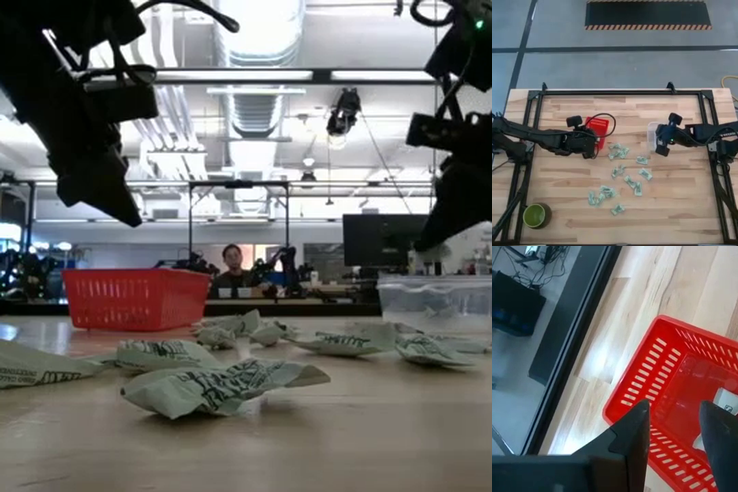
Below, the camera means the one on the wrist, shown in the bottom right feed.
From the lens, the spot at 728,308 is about 21.6 cm away.
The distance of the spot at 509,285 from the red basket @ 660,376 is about 237.2 cm.
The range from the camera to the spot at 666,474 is 15.6 cm.
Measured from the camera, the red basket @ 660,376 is 22.9 cm away.
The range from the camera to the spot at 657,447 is 19.0 cm.
